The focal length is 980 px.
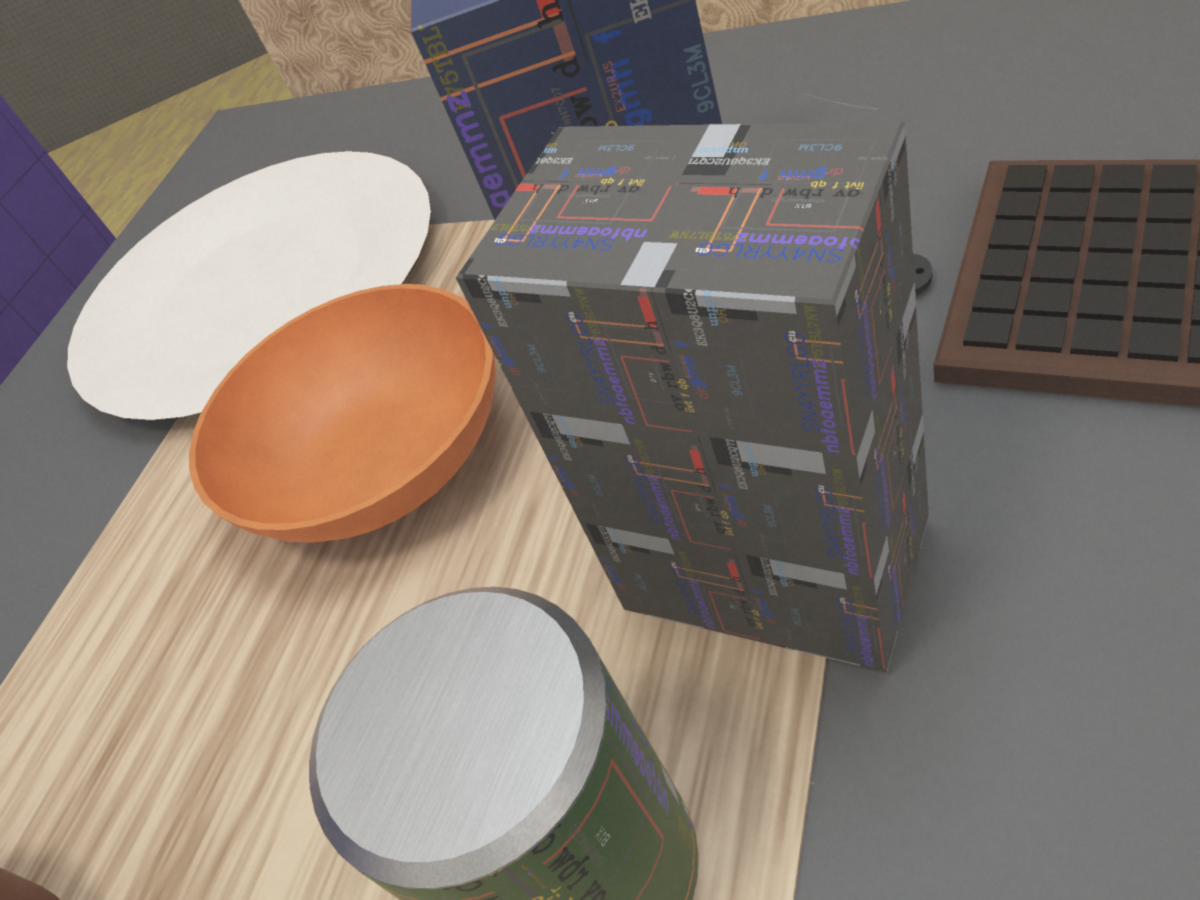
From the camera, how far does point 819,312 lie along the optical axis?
20.5cm

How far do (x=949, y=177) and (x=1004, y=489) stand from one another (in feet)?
0.618

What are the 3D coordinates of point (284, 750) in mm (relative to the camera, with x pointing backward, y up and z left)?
(-366, -112, 118)

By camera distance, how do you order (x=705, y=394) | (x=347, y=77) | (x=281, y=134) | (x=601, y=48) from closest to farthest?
(x=705, y=394) → (x=601, y=48) → (x=281, y=134) → (x=347, y=77)

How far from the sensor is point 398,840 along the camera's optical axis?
0.691ft

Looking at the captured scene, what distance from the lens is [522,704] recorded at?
0.223 metres

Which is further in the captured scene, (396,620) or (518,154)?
(518,154)

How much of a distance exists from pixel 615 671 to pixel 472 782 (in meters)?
0.138

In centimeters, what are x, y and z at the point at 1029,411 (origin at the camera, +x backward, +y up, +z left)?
(-37.3, 1.5, -16.3)

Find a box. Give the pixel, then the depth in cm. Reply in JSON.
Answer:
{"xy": [724, 369], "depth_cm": 23.2}

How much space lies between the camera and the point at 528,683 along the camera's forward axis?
0.226 m

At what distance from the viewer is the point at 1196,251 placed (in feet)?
1.252

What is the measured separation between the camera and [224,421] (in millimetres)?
449

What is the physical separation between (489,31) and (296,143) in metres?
0.390

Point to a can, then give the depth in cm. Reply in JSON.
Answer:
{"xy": [495, 762], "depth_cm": 21.6}

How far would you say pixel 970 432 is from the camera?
374 mm

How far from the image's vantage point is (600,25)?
354 millimetres

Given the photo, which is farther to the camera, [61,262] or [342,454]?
[61,262]

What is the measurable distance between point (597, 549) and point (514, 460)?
107 mm
